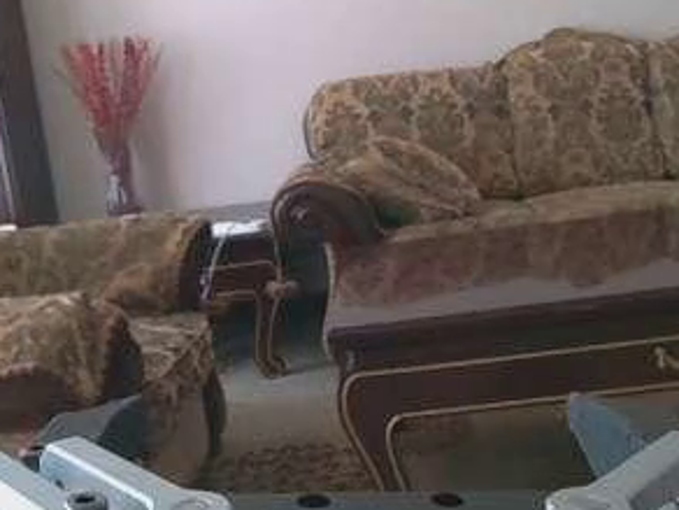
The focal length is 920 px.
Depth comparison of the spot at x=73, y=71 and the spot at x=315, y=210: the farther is the spot at x=73, y=71.
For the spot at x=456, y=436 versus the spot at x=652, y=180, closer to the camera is the spot at x=456, y=436.
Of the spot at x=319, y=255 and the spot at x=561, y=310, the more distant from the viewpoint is the spot at x=319, y=255.
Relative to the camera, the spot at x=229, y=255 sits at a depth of 3.08 m.
